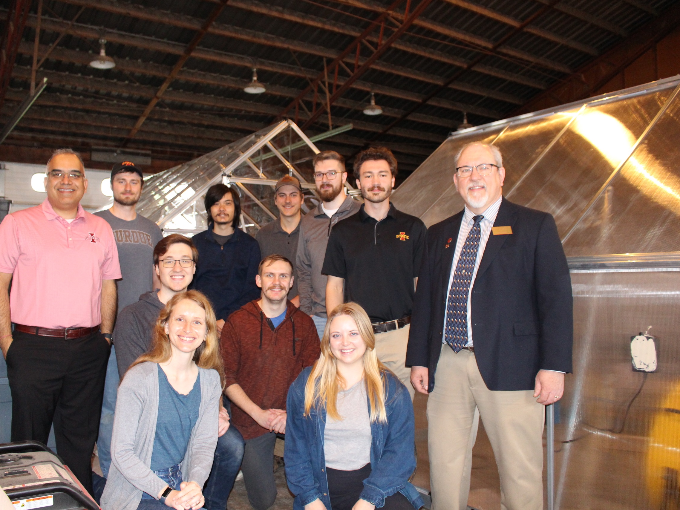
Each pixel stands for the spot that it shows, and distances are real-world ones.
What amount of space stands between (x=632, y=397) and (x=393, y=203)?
2.92 metres

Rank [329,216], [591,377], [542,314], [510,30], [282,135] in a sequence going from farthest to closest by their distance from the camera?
1. [510,30]
2. [282,135]
3. [329,216]
4. [591,377]
5. [542,314]

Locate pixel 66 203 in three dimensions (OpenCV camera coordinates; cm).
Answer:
(-157, -30, 306)

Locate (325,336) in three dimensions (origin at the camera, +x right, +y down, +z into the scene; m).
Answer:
(-0.07, 0.39, 2.58)

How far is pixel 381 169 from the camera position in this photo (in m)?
3.21

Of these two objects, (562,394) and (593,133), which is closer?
(562,394)

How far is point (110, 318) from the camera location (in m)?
3.27

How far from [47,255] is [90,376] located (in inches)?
28.3

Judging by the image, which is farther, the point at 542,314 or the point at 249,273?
the point at 249,273

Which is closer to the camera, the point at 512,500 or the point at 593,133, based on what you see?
the point at 512,500

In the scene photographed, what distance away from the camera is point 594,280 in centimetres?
296

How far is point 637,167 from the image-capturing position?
3.50 metres

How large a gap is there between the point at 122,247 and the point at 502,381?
2.56 metres

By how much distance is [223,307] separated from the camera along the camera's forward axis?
12.8ft

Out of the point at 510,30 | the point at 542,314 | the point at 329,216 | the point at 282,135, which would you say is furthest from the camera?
the point at 510,30

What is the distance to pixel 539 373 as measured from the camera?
7.97 feet

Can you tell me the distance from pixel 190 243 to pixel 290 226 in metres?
1.29

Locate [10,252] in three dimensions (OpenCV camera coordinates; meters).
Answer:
(-1.80, -0.02, 2.92)

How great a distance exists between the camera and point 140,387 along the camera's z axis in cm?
241

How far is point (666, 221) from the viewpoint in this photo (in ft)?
9.63

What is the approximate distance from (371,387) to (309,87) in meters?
11.5

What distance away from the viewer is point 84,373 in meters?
3.00

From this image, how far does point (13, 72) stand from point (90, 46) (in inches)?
66.8
